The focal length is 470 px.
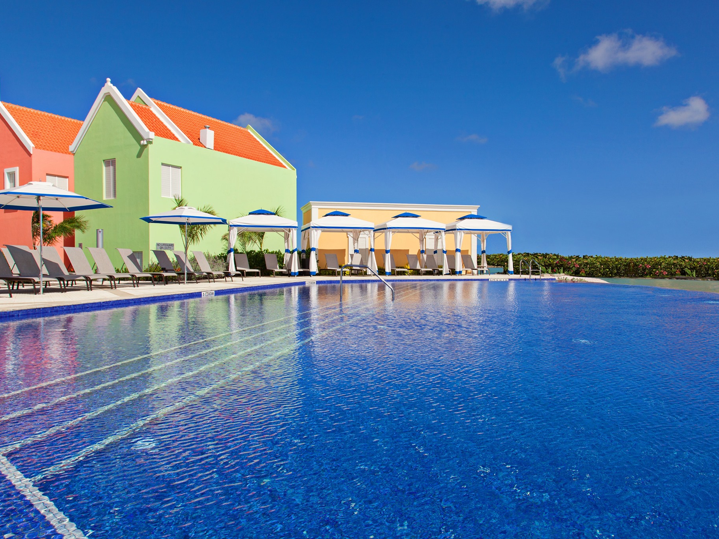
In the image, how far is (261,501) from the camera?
7.21 ft

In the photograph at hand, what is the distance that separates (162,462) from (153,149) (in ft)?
65.9

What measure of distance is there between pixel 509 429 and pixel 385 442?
2.86ft

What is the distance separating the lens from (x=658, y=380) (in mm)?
4463

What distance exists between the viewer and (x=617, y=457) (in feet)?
9.02

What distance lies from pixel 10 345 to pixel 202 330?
2387mm

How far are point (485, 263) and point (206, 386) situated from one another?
23.3 metres

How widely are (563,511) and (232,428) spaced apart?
79.4 inches

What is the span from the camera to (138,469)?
2.50m

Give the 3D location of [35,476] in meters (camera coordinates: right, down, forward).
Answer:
(-1.67, 1.07, 2.40)

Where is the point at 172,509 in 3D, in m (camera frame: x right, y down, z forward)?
(-0.84, 1.08, 2.11)

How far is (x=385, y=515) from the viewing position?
2107mm

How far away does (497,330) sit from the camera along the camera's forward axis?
24.2ft

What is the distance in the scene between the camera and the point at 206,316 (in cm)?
876

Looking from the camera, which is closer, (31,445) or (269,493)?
(269,493)

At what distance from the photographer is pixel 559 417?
3412 mm

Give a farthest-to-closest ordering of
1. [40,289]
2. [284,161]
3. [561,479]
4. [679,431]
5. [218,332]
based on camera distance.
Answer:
1. [284,161]
2. [40,289]
3. [218,332]
4. [679,431]
5. [561,479]

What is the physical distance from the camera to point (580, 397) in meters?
3.90

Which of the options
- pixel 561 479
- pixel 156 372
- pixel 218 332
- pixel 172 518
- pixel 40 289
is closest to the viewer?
pixel 172 518

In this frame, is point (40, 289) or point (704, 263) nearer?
point (40, 289)

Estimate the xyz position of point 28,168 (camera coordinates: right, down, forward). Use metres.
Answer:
(-15.37, -4.69, 21.65)

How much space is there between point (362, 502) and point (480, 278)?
70.1 ft

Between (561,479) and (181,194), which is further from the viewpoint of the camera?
(181,194)
